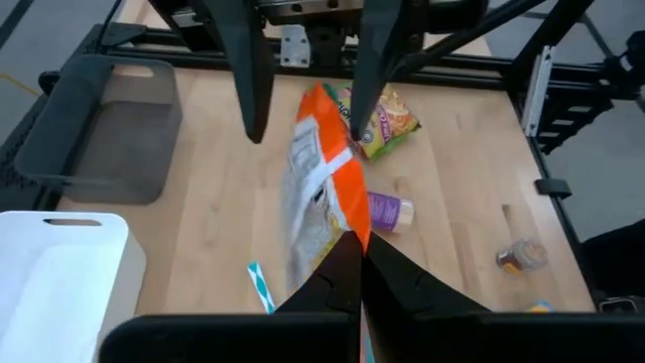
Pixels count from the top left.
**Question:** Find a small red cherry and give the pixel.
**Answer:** not in frame

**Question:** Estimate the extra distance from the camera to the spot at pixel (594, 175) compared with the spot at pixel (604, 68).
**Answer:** 996mm

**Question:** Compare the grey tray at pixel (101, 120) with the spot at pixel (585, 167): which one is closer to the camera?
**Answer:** the grey tray at pixel (101, 120)

